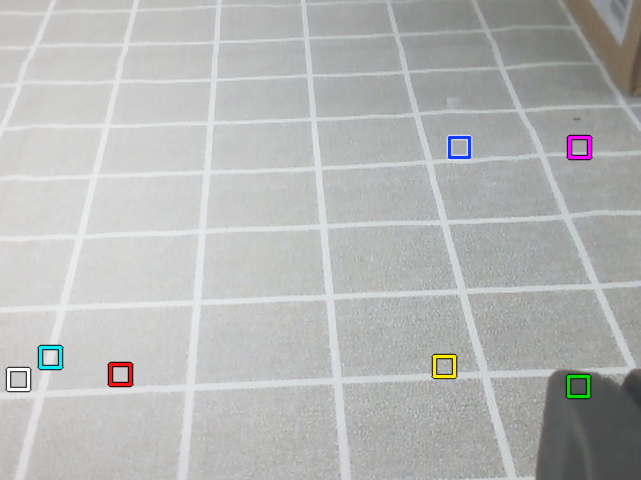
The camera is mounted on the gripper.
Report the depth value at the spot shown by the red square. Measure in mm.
around 272 millimeters
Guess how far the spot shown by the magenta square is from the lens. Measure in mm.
around 370 millimeters
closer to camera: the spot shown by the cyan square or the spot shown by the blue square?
the spot shown by the cyan square
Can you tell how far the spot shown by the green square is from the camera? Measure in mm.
around 98 millimeters
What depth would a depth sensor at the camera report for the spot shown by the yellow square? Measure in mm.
around 275 millimeters
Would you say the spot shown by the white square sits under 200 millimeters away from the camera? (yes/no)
no
